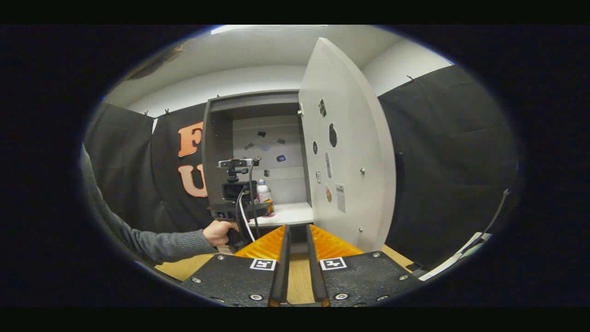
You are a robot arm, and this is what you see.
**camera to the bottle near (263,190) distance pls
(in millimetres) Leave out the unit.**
636

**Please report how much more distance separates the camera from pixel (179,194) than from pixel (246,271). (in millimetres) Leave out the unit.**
825

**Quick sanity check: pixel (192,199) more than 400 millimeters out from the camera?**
yes

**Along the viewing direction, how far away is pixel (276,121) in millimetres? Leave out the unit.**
833

